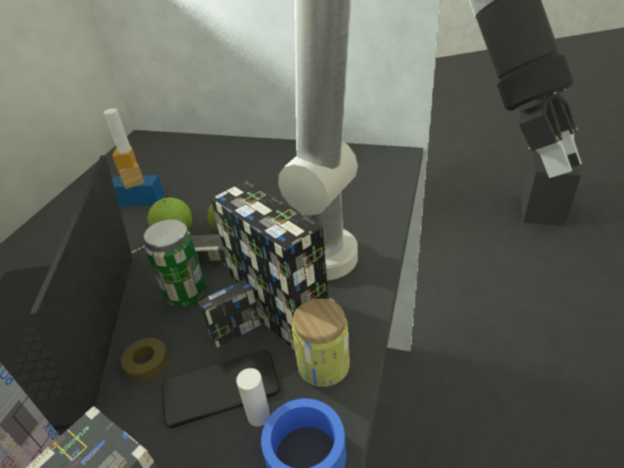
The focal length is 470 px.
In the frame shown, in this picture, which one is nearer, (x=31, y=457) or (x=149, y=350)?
(x=31, y=457)

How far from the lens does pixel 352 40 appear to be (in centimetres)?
103.9

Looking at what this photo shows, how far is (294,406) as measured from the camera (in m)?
0.589

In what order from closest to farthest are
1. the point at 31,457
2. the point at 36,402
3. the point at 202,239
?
the point at 31,457 → the point at 36,402 → the point at 202,239

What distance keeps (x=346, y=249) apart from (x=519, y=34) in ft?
1.424

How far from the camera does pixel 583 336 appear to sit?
164.2 centimetres

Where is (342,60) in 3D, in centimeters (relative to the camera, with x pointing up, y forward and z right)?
(22.3, 61.0, 4.0)

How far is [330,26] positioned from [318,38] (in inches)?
0.79

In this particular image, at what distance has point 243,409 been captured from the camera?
64.5 cm

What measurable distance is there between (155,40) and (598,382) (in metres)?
1.636

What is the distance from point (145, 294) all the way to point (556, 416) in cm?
126.7

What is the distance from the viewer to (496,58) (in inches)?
21.03

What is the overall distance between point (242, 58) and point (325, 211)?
569mm

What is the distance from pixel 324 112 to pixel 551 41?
0.279m

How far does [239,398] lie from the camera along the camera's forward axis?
648 millimetres

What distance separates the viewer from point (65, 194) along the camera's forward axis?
1.113 m

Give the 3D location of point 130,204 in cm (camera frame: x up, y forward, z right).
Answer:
(6.5, 105.2, -40.2)

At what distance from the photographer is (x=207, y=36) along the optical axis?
1.122m

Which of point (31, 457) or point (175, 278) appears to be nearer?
point (31, 457)

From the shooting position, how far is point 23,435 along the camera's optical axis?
1.803 feet

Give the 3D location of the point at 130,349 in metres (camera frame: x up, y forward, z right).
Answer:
(-0.174, 0.716, -0.274)

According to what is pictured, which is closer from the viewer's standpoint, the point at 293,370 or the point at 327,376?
the point at 327,376

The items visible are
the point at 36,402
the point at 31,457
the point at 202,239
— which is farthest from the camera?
the point at 202,239
